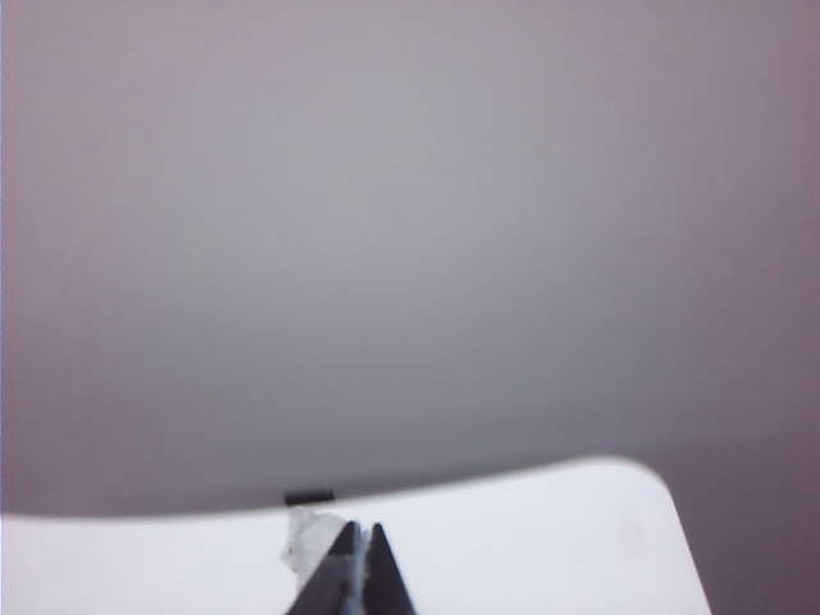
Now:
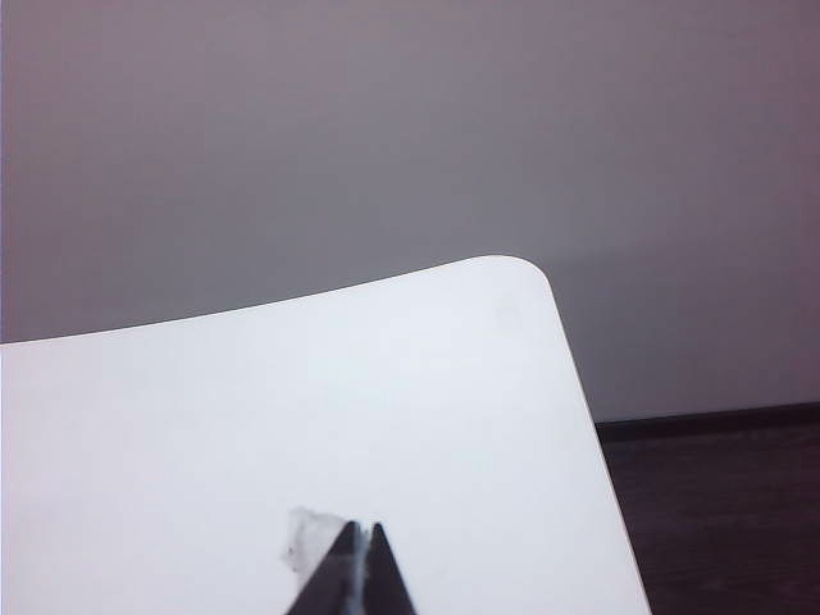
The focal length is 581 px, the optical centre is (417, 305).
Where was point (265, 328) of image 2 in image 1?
[386, 509]
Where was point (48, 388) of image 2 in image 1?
[187, 555]
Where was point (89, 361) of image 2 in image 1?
[224, 530]
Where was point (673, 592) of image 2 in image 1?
out of view
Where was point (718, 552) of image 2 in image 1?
out of view
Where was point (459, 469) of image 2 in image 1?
out of view
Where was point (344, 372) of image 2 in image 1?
[463, 567]
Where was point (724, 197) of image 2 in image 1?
out of view
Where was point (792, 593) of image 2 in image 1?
out of view
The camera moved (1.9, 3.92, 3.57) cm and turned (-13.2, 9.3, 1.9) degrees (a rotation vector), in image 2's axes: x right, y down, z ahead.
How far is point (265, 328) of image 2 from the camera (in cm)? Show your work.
Same point in image 1: (386, 509)
Lens distortion: small
With the camera's turn undone = (386, 509) rotated by (13.2, -9.3, -1.9) degrees = (298, 372)
Shift in y = 372 - 328 = 44 px
Pixels from centre = 372 - 305 = 67 px
Depth = (focal length * move down - pixels from centre * move ahead) / shift = (581 * 3.92 - 67 * 3.57) / 44 = (2277.52 - 239.19) / 44 = 2038.33 / 44 = 46.3 cm
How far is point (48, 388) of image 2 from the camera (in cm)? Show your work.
Same point in image 1: (187, 555)
Lens distortion: small
With the camera's turn undone = (187, 555) rotated by (13.2, -9.3, -1.9) degrees = (98, 430)
Shift in x = 98 - 48 = 50 px
Pixels from centre = 98 - 417 = -319 px
Depth = (focal length * move right - pixels from centre * move ahead) / shift = (581 * 1.9 - (-319) * 3.57) / 50 = (1103.9 - (-1138.83)) / 50 = 2242.73 / 50 = 44.9 cm
